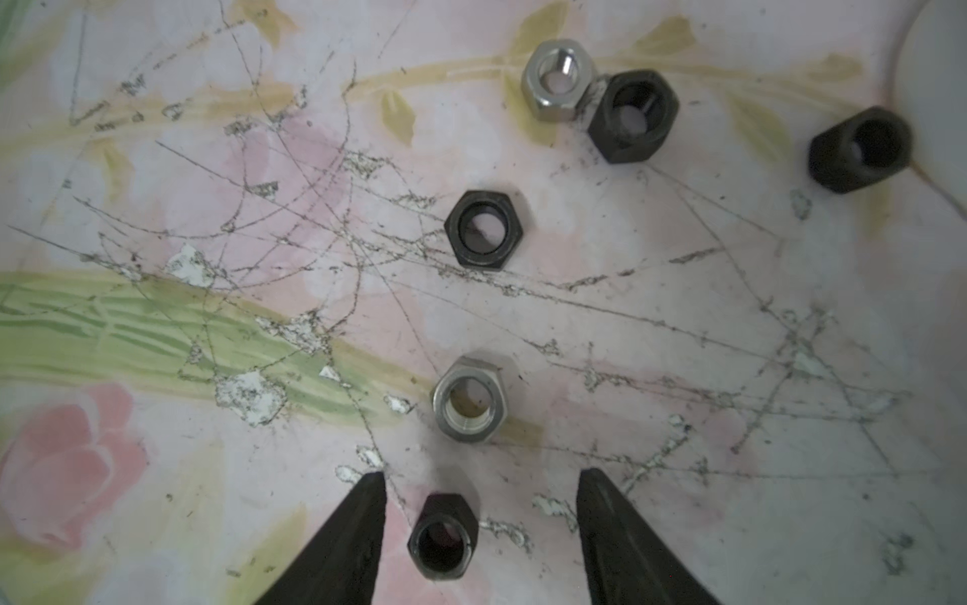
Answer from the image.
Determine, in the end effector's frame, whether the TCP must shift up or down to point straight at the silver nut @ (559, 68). Up.
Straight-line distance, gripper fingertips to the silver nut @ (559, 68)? Roughly 13.1 centimetres.
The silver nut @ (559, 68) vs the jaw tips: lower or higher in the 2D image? Higher.
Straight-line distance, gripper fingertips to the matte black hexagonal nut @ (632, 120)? Roughly 12.3 centimetres.
